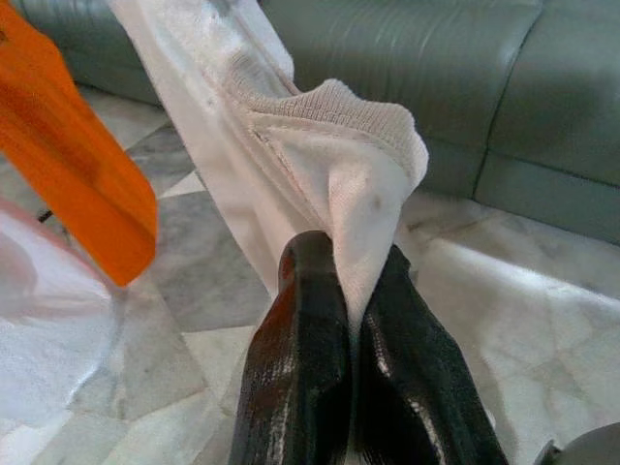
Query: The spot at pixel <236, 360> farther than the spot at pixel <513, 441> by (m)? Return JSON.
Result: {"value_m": 0.144}
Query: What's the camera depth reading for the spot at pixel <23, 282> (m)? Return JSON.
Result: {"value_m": 0.746}
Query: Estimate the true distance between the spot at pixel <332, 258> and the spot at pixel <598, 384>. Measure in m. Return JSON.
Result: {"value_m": 0.895}
